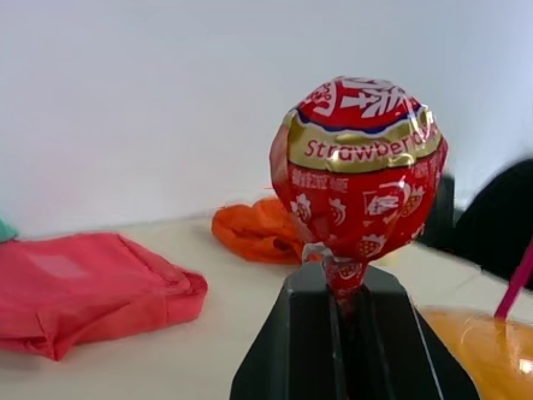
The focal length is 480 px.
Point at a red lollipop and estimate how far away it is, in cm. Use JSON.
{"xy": [359, 163], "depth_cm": 6.8}
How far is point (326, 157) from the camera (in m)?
0.069
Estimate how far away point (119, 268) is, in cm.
51.7
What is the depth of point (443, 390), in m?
0.063
